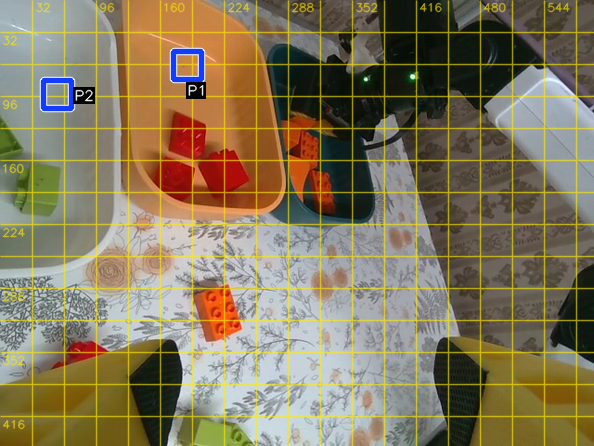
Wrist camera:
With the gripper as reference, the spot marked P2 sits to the left.
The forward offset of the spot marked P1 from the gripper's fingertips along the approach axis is 0.400 m.
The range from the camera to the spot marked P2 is 0.320 m.
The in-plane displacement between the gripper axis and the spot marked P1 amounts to 0.139 m left and 0.054 m up.
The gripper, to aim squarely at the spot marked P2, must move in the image up.
